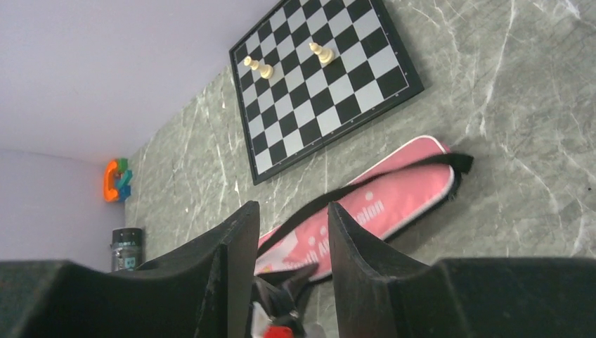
Question: How far apart sideways are the gripper tips and the bag seen at (423, 169), and in what direction (inches)?
Answer: 6 inches right

Question: Horizontal alignment with the black strap requires moving which way, left or right?
Answer: right

Question: How much approach distance remains between the fingertips and the chessboard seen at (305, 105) (inches)?
Answer: ~12 inches

Question: The bag seen at (423, 169): how far in front of the fingers, along the direction the hand points (inches)?
Answer: ~6 inches

Question: How far ahead, along the approach direction, is the black strap from the gripper fingers (inches)?
Answer: ~6 inches

